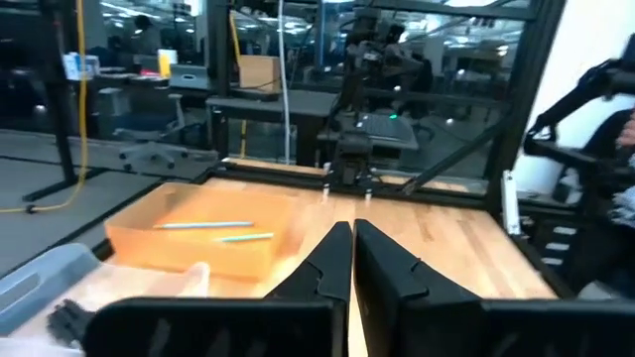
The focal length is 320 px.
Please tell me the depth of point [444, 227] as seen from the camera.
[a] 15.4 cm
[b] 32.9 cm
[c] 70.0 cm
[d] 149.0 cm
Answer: [c] 70.0 cm
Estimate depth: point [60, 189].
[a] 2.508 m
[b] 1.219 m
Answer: [a] 2.508 m
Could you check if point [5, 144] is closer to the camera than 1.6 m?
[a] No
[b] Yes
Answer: [a] No
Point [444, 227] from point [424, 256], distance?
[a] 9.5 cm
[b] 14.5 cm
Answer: [b] 14.5 cm
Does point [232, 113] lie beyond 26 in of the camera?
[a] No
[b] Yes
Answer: [b] Yes
